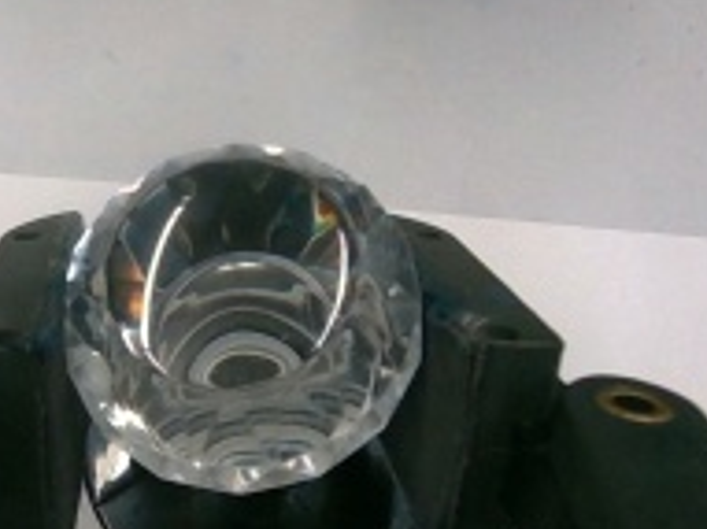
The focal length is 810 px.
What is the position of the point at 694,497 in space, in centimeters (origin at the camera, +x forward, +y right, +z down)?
(6.4, 2.4, 1.7)

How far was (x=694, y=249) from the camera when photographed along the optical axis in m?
0.155

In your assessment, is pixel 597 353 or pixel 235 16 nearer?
pixel 597 353

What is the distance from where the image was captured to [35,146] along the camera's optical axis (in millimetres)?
156

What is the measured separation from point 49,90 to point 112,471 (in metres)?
0.095

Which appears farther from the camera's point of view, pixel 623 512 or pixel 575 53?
pixel 575 53

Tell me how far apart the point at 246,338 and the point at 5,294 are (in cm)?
2.7

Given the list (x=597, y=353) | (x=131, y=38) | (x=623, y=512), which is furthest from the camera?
(x=131, y=38)

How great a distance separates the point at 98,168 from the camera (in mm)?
155

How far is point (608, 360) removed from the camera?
14.4 centimetres

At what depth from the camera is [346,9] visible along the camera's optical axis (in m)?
0.176

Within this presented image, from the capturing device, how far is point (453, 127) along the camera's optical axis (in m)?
0.164

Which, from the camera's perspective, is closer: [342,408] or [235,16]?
[342,408]

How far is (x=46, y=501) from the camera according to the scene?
7.3cm

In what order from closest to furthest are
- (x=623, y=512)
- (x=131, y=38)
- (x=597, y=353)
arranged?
(x=623, y=512)
(x=597, y=353)
(x=131, y=38)

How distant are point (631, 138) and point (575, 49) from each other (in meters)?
0.022

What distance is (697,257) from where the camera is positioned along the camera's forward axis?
15.4 cm

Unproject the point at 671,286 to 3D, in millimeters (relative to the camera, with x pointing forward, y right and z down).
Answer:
(151, 53, 4)

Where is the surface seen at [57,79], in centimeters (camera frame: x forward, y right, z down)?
(16.4, -6.2, -3.9)

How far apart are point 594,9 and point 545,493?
0.133 m

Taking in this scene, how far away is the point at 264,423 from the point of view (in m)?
0.068

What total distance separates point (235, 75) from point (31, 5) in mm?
51
